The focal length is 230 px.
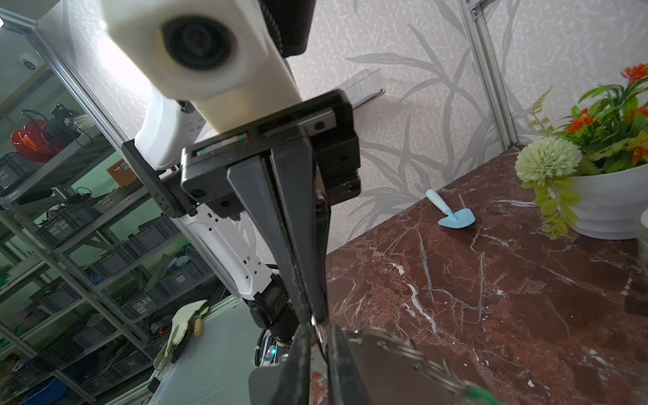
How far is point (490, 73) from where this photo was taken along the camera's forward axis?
65.1 cm

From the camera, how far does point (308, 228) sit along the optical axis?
0.343 ft

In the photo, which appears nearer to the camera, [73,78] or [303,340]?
[303,340]

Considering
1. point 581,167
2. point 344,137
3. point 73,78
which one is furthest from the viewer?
point 73,78

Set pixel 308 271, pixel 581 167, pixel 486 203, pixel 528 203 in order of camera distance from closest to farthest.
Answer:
pixel 308 271
pixel 581 167
pixel 528 203
pixel 486 203

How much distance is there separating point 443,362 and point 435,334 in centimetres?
4.3

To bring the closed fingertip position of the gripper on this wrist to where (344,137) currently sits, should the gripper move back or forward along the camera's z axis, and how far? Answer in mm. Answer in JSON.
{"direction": "forward", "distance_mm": 45}

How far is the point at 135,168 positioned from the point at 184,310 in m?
0.733

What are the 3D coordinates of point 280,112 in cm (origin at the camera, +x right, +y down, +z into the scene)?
(-2.0, -4.9, 13.0)

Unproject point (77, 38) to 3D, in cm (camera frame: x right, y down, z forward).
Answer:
(-64.3, -42.0, 61.7)

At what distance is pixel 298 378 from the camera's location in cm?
6.5

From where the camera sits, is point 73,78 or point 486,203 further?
point 73,78

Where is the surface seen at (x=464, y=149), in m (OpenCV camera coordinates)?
(0.481, -0.165, 0.735)

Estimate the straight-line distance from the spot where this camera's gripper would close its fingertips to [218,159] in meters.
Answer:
0.092

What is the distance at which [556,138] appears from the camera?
305mm

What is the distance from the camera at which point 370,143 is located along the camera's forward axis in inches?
28.71

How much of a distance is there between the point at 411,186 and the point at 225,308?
2.499ft

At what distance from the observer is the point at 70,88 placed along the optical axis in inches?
24.94

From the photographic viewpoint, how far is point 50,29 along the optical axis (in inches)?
23.93

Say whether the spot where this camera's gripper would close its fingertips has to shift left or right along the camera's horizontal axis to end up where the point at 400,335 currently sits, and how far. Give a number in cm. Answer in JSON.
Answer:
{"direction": "right", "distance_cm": 14.5}

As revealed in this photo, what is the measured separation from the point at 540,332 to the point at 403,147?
0.549 metres

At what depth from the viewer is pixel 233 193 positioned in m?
0.145

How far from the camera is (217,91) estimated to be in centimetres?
8.6

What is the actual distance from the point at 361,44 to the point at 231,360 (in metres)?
0.864

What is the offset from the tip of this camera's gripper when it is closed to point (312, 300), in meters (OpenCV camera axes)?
(0.000, -0.012, 0.003)

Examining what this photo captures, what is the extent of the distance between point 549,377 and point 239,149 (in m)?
0.391

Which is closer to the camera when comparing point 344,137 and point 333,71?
point 344,137
